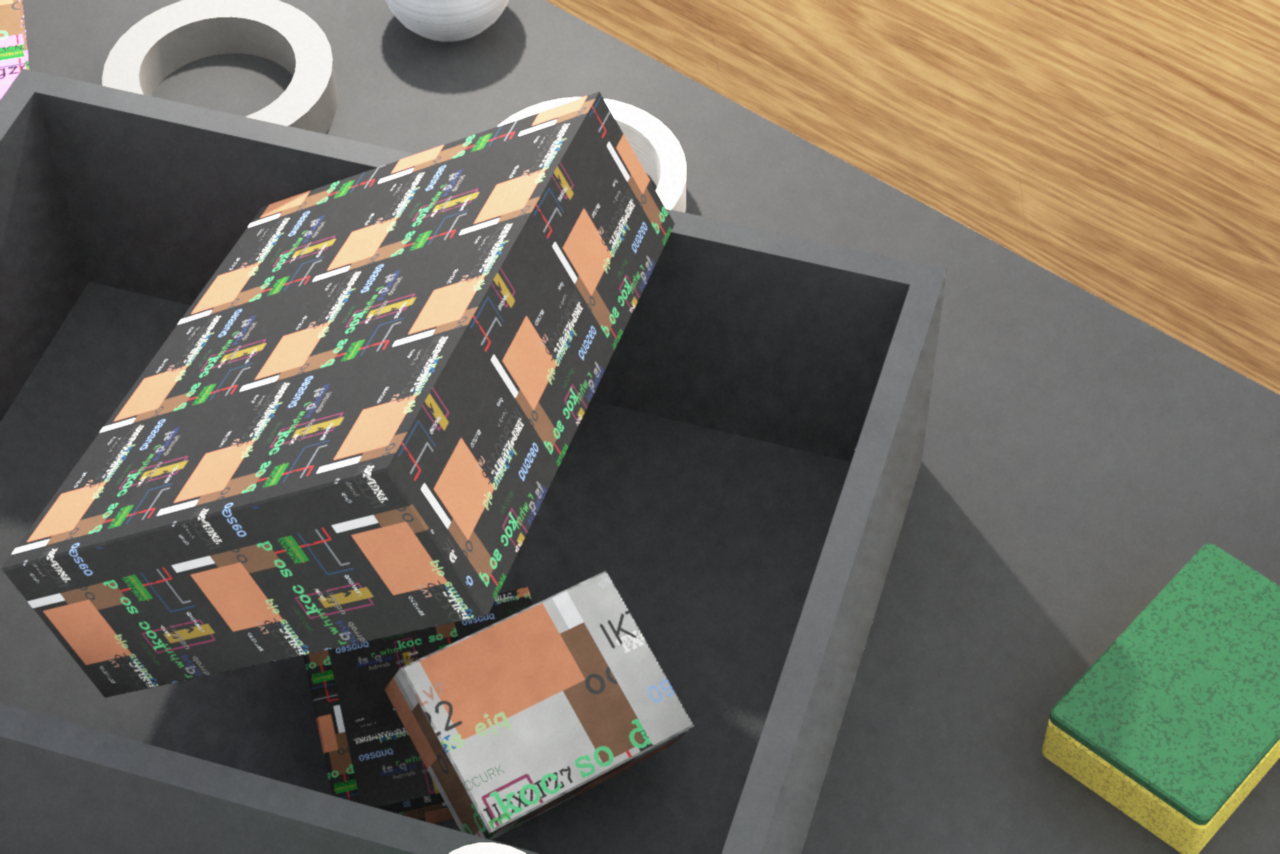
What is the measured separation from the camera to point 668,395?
1.00 metres

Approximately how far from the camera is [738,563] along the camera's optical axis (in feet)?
3.16

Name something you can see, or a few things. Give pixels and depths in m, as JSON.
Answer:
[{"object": "box", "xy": [353, 410], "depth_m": 0.762}]

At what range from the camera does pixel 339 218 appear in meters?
0.91

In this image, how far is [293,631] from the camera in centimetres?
77.5

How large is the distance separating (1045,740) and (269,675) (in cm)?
30.7

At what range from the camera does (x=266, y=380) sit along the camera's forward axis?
0.82 m

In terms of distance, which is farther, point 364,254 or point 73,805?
point 364,254

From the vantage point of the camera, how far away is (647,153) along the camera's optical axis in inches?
43.37

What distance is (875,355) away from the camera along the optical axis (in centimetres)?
94.0

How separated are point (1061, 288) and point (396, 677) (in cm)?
38.5

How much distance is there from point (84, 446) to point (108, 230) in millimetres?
100

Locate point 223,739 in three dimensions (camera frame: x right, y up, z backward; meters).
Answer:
(-0.163, -0.122, -0.913)

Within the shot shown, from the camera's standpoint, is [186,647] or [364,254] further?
[364,254]

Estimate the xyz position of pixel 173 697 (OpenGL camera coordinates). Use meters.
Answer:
(-0.185, -0.107, -0.926)

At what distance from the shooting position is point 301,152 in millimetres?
955

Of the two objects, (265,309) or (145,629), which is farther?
(265,309)

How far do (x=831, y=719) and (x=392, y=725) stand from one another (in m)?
0.17
